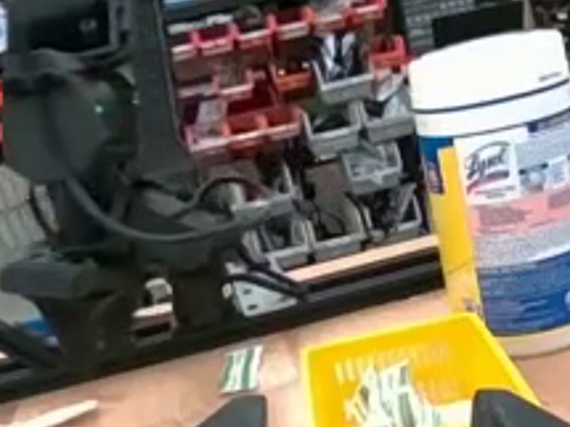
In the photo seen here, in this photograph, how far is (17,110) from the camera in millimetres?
509

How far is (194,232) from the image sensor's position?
589 millimetres

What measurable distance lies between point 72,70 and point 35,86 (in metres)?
0.025

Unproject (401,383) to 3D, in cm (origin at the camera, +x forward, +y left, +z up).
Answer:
(52.5, -7.2, -10.5)

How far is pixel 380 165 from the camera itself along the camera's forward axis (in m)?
2.281

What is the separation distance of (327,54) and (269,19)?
0.590 feet

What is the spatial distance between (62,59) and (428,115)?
0.237 metres

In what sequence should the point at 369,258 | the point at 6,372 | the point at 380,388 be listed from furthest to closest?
the point at 369,258 > the point at 6,372 > the point at 380,388

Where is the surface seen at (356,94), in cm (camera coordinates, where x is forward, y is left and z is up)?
(227.4, -18.6, 30.7)

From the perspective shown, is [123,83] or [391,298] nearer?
[123,83]

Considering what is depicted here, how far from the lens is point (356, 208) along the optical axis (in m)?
2.349

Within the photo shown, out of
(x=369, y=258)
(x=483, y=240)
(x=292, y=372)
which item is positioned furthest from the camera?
(x=369, y=258)

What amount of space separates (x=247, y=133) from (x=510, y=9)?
30.74 inches

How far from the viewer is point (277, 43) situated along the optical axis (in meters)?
2.300

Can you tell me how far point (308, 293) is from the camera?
2.579ft

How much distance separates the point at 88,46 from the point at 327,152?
1.770 meters

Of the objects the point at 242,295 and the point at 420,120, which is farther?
the point at 242,295

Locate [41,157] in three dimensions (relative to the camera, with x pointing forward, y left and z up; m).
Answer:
(0.514, 0.145, 0.032)

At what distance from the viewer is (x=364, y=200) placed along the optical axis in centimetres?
235.4

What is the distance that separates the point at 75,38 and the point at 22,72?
6.4 cm

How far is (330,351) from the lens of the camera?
53.1cm

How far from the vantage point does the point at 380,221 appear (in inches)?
92.58

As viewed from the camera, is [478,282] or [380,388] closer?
[380,388]
